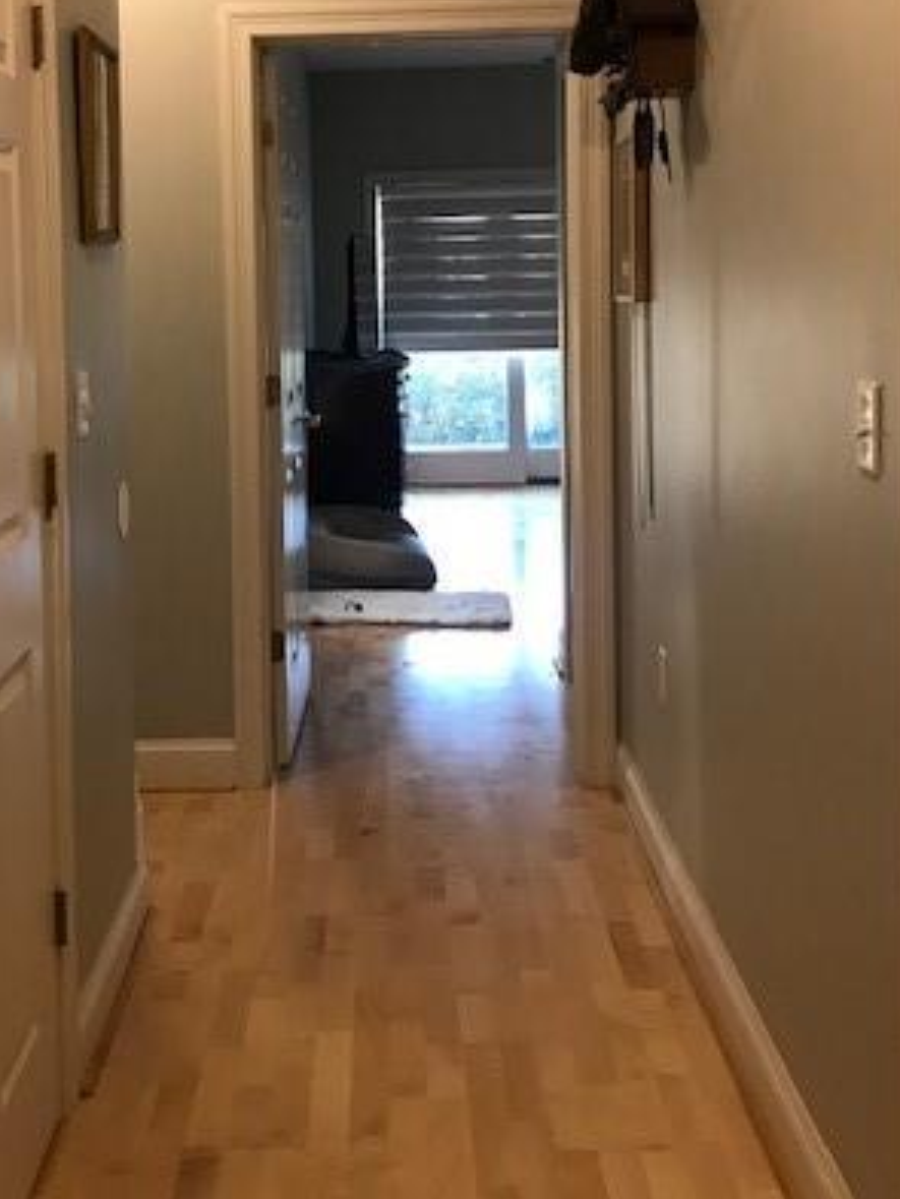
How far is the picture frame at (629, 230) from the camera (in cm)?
362.3
